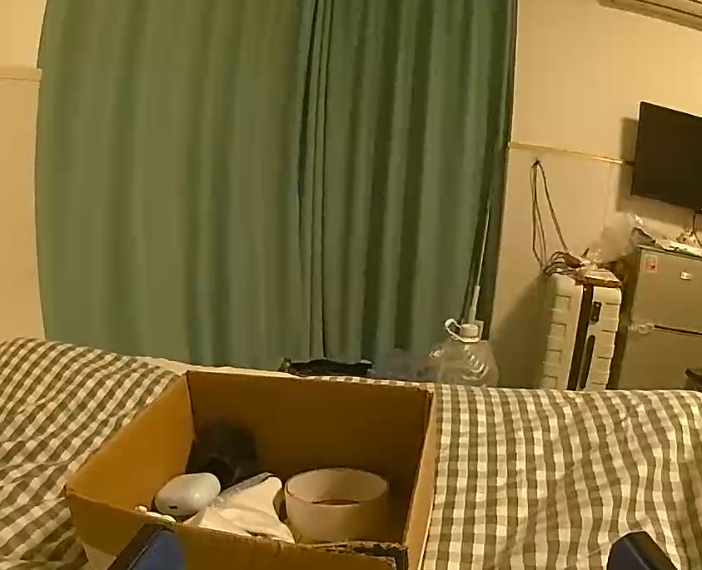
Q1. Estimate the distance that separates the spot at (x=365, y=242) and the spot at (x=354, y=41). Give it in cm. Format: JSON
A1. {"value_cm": 100}

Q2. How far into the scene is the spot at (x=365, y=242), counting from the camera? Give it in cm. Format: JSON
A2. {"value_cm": 244}

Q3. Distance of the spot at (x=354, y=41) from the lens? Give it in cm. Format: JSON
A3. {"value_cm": 230}

